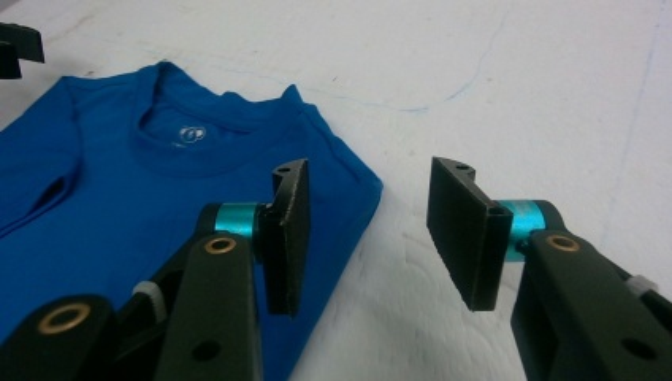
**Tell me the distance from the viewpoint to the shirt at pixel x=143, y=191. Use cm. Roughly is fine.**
The depth is 19 cm.

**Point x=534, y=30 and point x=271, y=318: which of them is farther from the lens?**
My answer is point x=534, y=30.

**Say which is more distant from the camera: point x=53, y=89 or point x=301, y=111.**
Point x=53, y=89 is further.

